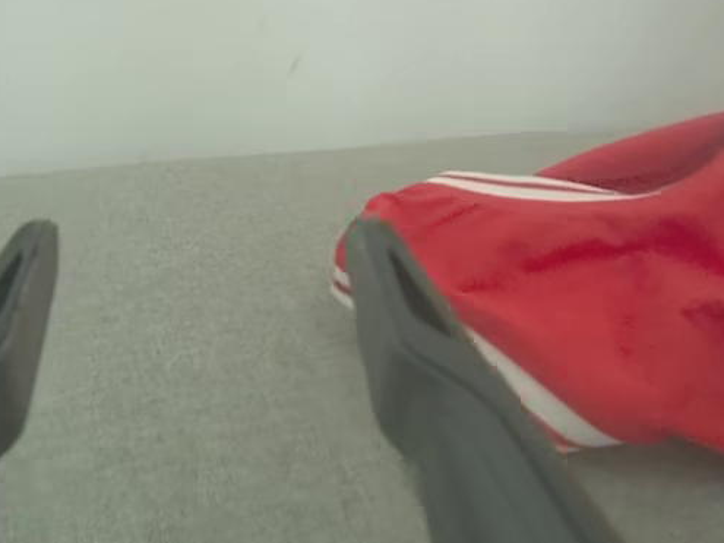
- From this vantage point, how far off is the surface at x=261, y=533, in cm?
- 20.6 cm
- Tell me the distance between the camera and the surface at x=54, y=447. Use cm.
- 21.0 cm
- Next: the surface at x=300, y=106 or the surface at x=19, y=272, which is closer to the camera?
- the surface at x=19, y=272
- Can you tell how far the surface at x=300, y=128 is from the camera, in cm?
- 59.7 cm
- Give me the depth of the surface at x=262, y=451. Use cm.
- 22.9 cm
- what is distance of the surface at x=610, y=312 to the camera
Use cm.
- 25.6 cm
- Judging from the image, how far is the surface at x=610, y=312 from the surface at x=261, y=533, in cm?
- 13.5 cm
